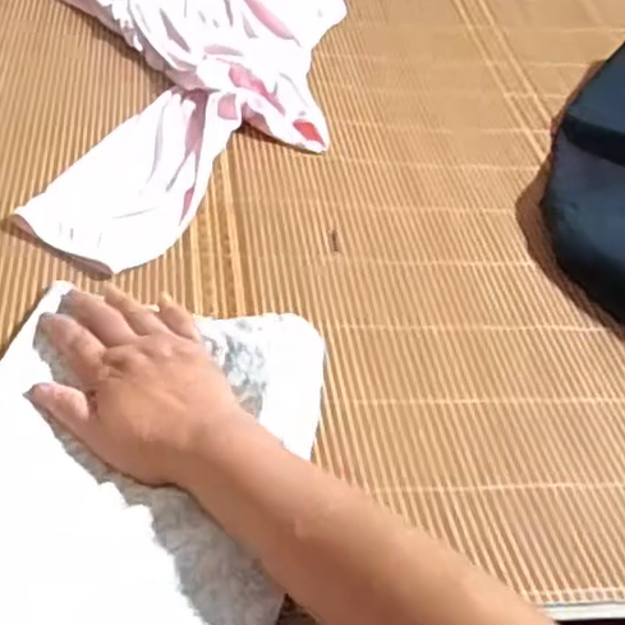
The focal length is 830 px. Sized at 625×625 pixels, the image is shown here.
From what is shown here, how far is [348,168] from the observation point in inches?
30.93

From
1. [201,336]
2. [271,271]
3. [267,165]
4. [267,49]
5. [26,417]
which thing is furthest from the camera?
[267,49]

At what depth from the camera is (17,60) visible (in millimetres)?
804

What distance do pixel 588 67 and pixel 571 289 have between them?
39.7 centimetres

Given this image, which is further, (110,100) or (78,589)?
(110,100)

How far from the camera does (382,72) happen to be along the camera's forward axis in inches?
37.35

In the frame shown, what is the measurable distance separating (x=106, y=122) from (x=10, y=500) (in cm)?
41.5

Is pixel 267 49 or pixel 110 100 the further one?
pixel 267 49

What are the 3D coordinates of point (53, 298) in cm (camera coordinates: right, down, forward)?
(-19.0, -0.9, 59.5)

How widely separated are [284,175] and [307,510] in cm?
38.9

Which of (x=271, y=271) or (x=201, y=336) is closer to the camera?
(x=201, y=336)

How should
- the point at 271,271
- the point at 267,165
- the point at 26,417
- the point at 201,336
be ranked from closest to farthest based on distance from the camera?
1. the point at 26,417
2. the point at 201,336
3. the point at 271,271
4. the point at 267,165

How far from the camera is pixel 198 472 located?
0.478m

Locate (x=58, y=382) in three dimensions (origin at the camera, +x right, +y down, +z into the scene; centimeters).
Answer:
(-16.7, 4.7, 53.9)

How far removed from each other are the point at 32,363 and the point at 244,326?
0.149 m

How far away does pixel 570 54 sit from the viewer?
3.400 feet

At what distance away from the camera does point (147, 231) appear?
2.197 feet

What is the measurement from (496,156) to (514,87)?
0.148 metres

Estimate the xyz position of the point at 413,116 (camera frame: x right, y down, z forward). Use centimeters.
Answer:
(10.6, -20.8, 89.2)

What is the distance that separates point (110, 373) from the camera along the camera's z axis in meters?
0.532

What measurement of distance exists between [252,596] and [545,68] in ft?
2.471

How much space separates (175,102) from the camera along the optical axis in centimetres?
79.2

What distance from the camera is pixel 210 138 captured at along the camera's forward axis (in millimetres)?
763
